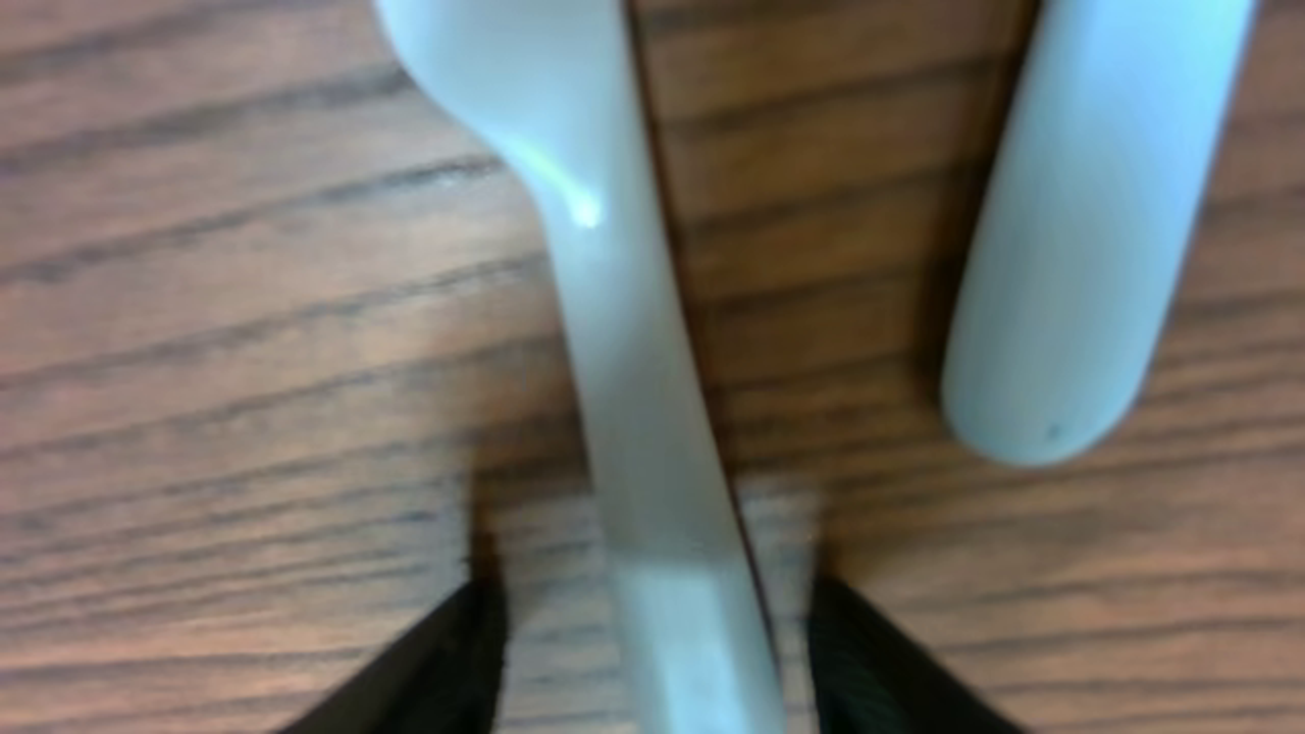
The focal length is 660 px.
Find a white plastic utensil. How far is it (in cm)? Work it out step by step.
Pixel: (1126, 90)
Edges: (989, 190), (1185, 247)
Apparent span = sqrt((1185 - 989)^2 + (247 - 190)^2) = 204 px
True span ≈ 2.0 cm
Depth = focal length * true span / apparent span = 660 * 2.0 / 204 = 6.5 cm
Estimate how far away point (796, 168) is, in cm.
6.9
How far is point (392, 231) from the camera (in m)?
0.071
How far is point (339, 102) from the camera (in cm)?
6.6
